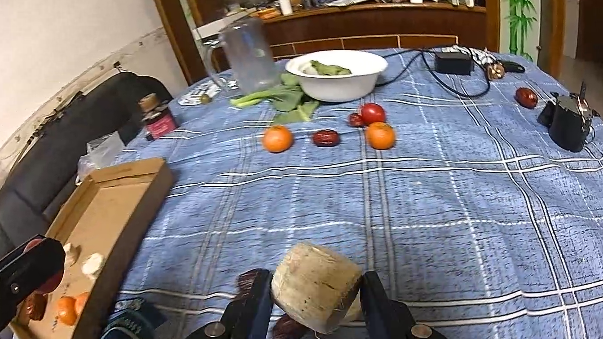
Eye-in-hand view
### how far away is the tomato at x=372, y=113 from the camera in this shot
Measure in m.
0.318 metres

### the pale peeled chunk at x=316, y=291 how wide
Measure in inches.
1.3 inches

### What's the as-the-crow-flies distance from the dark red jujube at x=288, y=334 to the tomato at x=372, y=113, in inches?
10.4 inches

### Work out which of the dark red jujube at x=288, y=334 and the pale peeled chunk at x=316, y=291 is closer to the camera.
the pale peeled chunk

